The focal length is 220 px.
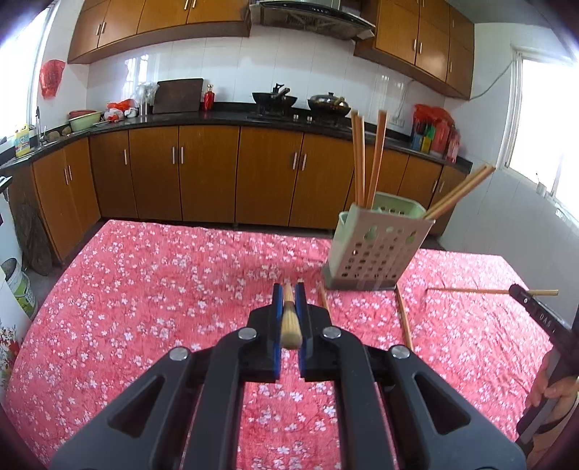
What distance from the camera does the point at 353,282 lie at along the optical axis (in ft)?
1.067

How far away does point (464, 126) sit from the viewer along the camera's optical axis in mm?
1408

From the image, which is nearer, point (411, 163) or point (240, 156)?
point (240, 156)

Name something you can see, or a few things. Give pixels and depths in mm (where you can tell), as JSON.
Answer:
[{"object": "pale green perforated utensil holder", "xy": [376, 250], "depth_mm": 290}, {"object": "chopstick", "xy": [290, 322]}, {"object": "stove", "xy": [273, 112], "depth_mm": 1345}, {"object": "window", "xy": [546, 123]}]

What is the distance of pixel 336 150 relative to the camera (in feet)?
4.258

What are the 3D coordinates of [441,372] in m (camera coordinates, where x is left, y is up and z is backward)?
(-0.210, -0.188, -0.208)

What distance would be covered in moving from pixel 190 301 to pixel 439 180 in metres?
1.902

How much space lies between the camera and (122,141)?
105.0 cm

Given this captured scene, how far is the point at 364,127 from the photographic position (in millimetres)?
1732

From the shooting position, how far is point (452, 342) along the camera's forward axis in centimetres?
25.2

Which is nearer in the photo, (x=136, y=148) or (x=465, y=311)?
(x=465, y=311)

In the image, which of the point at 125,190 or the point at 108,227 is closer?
the point at 108,227

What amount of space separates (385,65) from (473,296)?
78.21 inches

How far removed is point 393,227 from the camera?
26.7 cm

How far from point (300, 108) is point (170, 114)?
3.379 feet

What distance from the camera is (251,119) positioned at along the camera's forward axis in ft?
3.959

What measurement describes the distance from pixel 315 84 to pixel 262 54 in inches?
19.88

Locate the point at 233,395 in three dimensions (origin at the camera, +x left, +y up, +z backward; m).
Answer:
(0.015, -0.045, -0.049)
